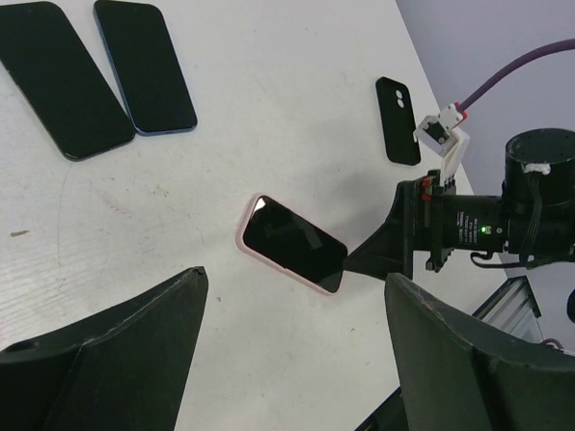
Prompt: lateral offset of the pink phone case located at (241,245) from the gripper fingers?
Response: 7.1 centimetres left

Prompt: Given the gripper's current pointing direction, how far ahead of the fingertips is the pink phone case?
Response: 18.0 centimetres

